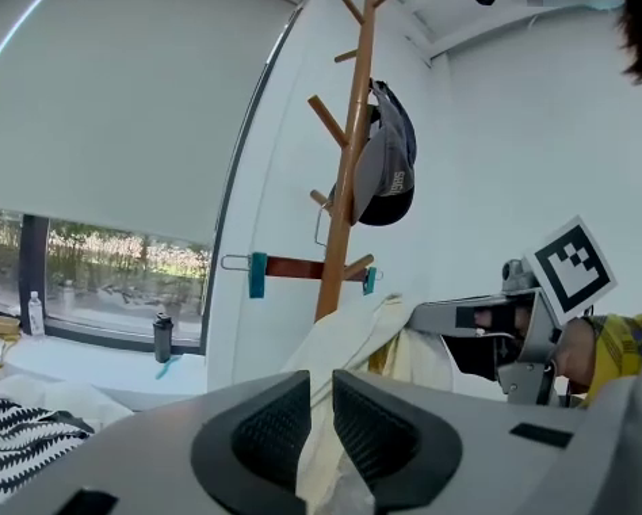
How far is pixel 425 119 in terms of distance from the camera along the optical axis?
1.13 meters

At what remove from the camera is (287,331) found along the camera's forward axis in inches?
29.81

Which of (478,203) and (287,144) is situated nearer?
(287,144)

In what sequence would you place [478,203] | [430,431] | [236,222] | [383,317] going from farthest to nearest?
[478,203]
[236,222]
[383,317]
[430,431]

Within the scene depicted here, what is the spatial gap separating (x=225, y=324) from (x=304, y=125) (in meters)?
0.81

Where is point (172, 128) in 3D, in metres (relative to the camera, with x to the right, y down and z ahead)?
(-0.606, -0.546, 0.668)

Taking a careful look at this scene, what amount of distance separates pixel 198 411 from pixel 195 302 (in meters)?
0.98

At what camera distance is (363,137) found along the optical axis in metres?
0.31

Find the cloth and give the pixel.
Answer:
(354, 343)

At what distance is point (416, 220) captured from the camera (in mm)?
1071

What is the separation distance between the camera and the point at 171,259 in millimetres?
807

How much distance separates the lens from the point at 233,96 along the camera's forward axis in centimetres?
77.7

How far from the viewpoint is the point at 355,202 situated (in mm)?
302

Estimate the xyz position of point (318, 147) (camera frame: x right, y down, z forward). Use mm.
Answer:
(-8, -448, 782)

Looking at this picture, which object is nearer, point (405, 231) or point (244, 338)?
point (244, 338)

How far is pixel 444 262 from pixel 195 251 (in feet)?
4.09

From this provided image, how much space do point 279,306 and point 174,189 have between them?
0.64 metres

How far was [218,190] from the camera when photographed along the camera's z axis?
31.46 inches
